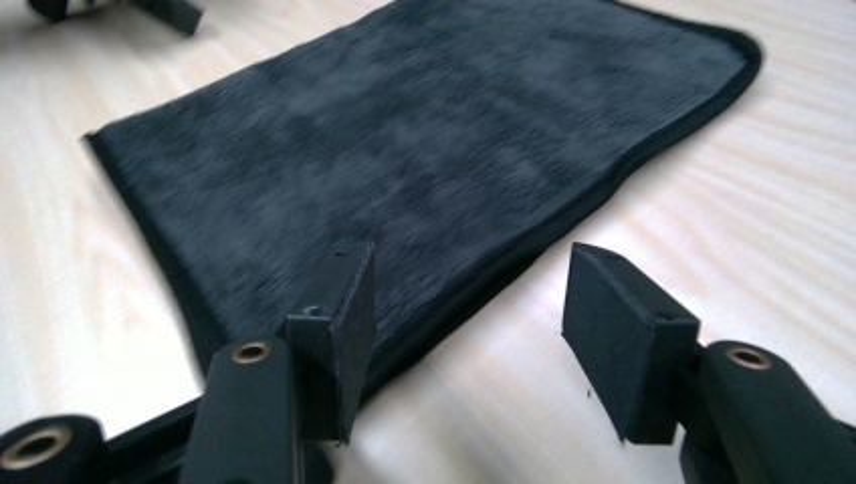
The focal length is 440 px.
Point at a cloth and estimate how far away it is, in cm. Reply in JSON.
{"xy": [424, 130], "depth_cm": 21.3}
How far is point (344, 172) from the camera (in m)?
0.202
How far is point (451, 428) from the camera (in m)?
0.139
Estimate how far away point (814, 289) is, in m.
0.158
